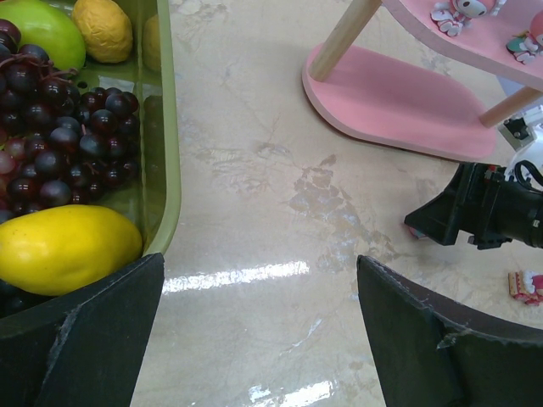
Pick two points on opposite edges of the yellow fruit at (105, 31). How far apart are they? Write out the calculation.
Actual size: about 4.9 cm
Endpoints: (80, 31), (131, 31)
Size in the image = 131 - 80 = 51 px
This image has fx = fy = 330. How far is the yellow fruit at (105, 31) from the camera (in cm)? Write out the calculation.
Distance = focal length * actual size / size in the image = 330 * 4.9 / 51 = 31.7 cm
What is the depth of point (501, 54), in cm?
36.7
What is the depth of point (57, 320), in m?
0.08
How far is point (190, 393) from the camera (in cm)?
30.0
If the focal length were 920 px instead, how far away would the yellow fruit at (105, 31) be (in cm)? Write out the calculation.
Distance = focal length * actual size / size in the image = 920 * 4.9 / 51 = 88.4 cm
